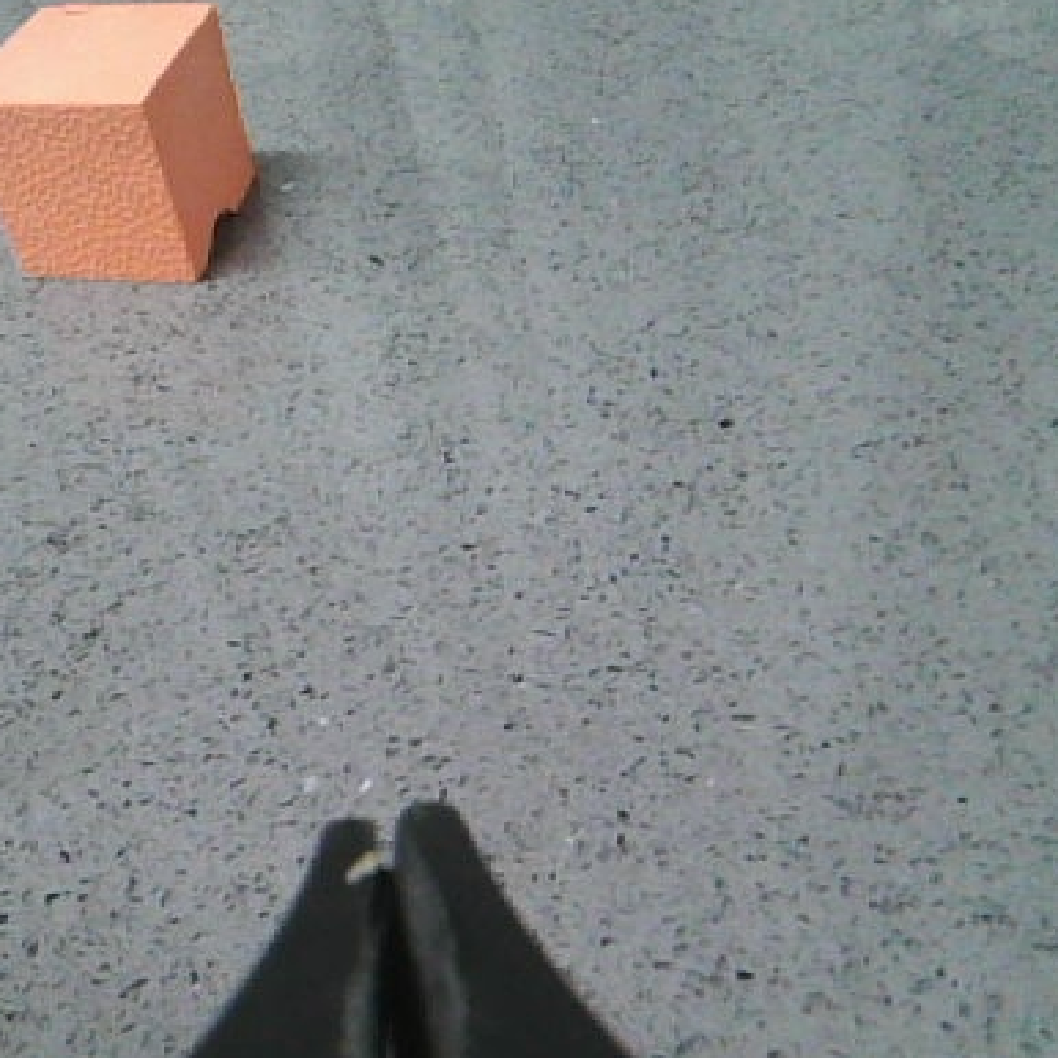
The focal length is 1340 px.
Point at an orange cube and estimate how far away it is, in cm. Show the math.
Pixel: (105, 113)
Edges: (102, 5), (108, 274)
Size in the image = √((108 − 102)² + (274 − 5)²) = 269 px
True size ≈ 8.0 cm
Distance = focal length × true size / size in the image = 1340 × 8.0 / 269 = 39.9 cm
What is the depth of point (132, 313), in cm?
39.3
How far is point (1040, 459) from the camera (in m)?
0.285
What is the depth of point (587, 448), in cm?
31.4
